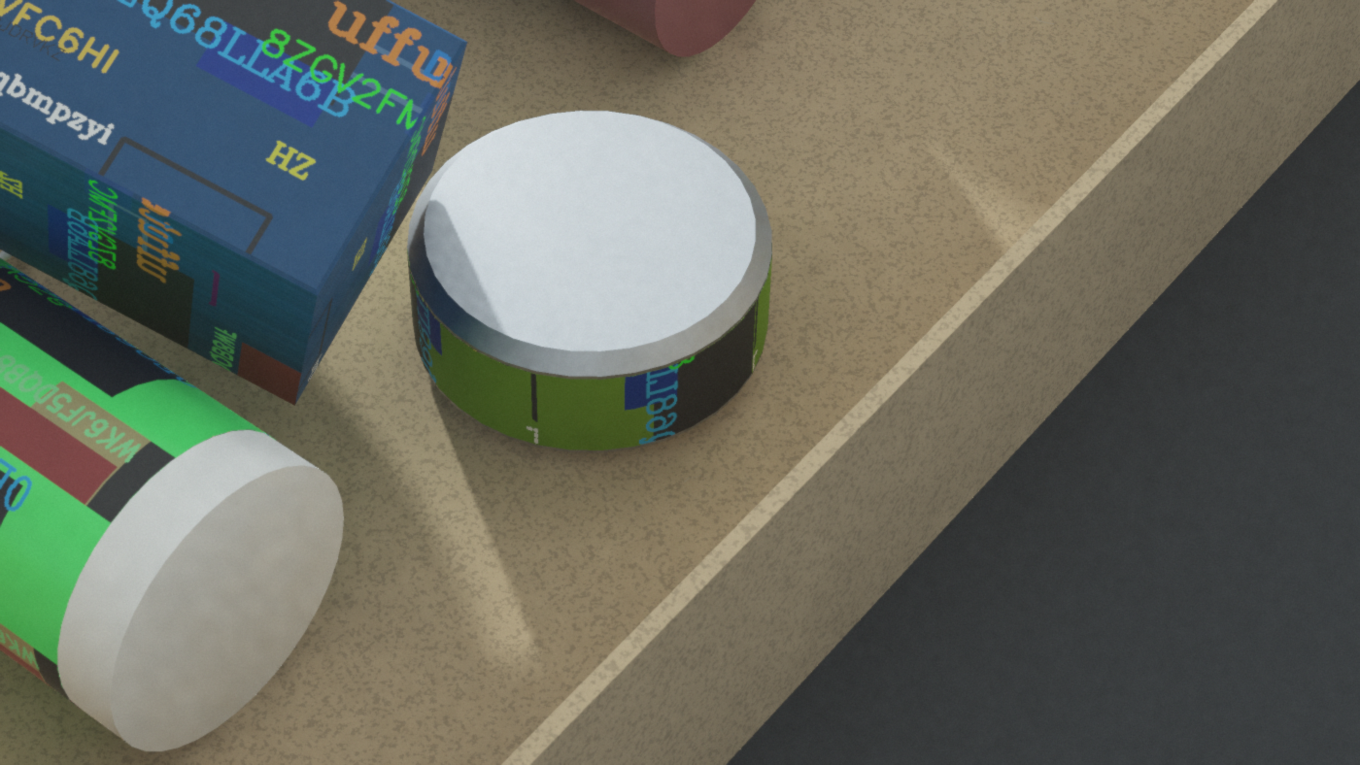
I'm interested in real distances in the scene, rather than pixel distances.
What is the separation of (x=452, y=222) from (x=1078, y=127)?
0.174m

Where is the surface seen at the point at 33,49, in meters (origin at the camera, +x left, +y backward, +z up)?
(0.133, -0.604, 0.068)

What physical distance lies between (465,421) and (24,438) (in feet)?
0.406

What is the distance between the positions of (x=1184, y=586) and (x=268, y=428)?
21.4cm

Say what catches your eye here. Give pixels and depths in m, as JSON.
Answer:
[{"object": "can", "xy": [590, 281], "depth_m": 0.670}]

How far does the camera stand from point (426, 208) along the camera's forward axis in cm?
68.4

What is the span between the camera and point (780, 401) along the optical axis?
693 mm

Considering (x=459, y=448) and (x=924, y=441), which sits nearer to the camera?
(x=924, y=441)

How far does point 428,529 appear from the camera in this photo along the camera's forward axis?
66.7 centimetres

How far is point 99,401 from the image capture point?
60.1 centimetres

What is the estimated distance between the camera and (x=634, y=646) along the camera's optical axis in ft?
1.833

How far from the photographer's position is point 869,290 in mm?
717

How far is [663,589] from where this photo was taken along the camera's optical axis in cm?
65.7

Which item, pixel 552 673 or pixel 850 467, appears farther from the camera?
pixel 552 673

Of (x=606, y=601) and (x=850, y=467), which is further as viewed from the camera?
(x=606, y=601)

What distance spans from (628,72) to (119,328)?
152 mm

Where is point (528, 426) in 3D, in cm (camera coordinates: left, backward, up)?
(3.5, -67.3, -1.0)

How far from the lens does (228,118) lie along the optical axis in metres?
0.607
